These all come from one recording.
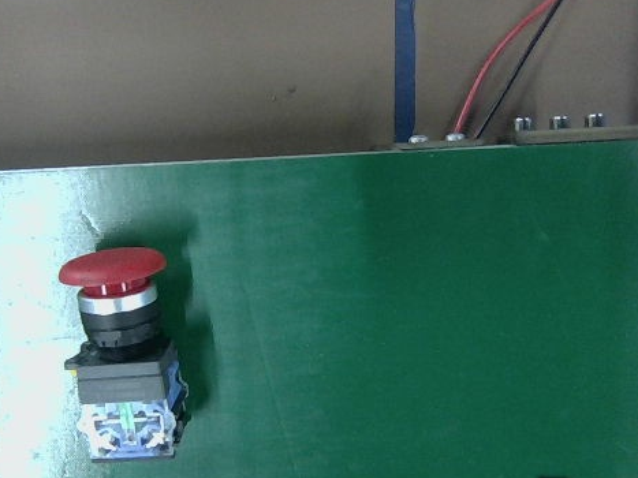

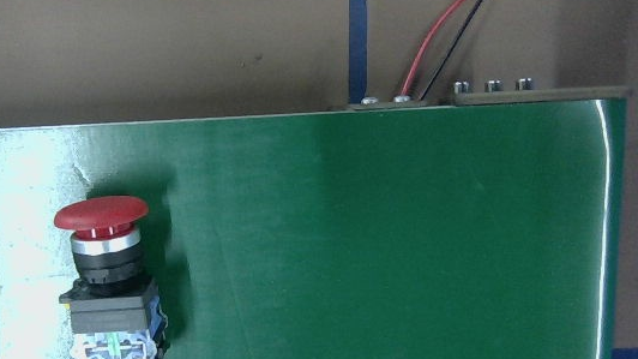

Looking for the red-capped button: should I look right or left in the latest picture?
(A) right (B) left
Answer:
B
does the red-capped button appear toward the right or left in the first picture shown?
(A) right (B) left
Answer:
B
